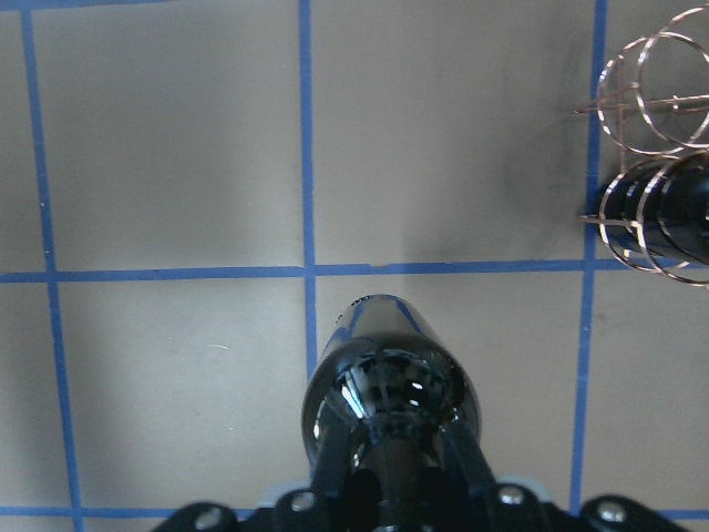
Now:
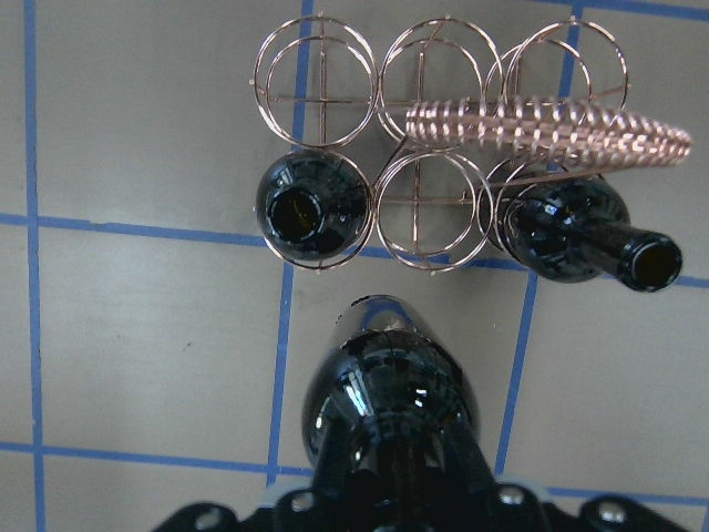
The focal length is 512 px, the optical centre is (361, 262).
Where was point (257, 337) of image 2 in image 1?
[554, 370]
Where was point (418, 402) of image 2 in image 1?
moved
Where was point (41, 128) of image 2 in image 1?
[318, 172]
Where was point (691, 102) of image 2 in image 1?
out of view
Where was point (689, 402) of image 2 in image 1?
out of view
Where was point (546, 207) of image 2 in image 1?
out of view
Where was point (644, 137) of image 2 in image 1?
out of view
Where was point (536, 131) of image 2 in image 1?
out of view
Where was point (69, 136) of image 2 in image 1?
[347, 178]
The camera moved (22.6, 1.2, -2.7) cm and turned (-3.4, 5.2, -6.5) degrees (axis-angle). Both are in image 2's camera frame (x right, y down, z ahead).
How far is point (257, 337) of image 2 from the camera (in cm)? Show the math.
Match in image 1: (554, 370)
Lens distortion: small
With the camera's turn undone = (554, 370) rotated by (3.4, -5.2, 6.5) degrees = (490, 354)
Parallax in x = 490 - 257 = 233 px
Pixels from centre = 490 - 361 = 129 px
Depth = (focal length · move right - pixels from centre · move ahead) / parallax = (512 · 22.6 - 129 · (-2.7)) / 233 = (11571.2 - (-348.3)) / 233 = 11919.5 / 233 = 51.2 cm
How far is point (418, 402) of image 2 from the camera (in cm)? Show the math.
Match in image 1: it moved, so can't triangulate
Estimated depth ≈ 17.5 cm
